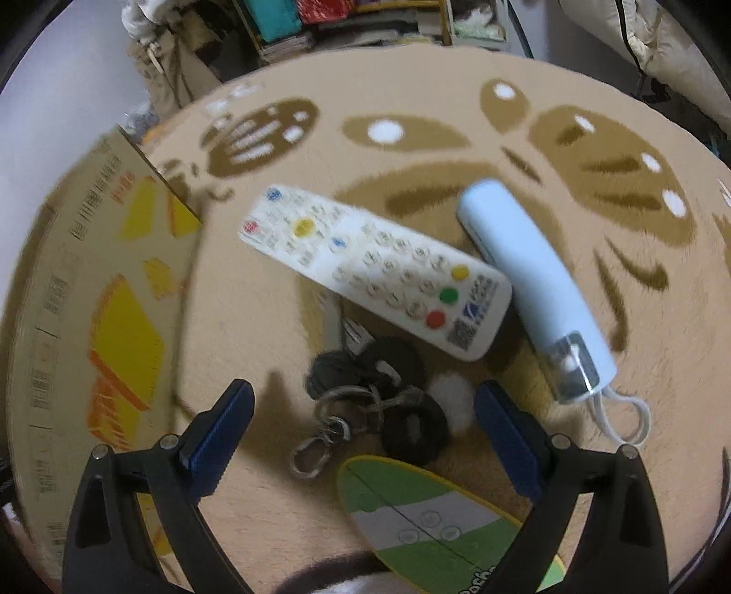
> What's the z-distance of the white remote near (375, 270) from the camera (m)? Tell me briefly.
Somewhere near 0.123m.
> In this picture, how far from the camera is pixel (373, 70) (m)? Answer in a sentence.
It's about 0.227m away.
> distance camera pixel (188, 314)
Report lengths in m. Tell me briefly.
Looks like 0.156m.
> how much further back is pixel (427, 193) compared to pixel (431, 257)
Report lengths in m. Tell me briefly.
by 0.032m
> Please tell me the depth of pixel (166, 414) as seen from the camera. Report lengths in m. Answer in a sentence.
I'd say 0.129m.
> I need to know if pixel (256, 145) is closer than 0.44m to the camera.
yep
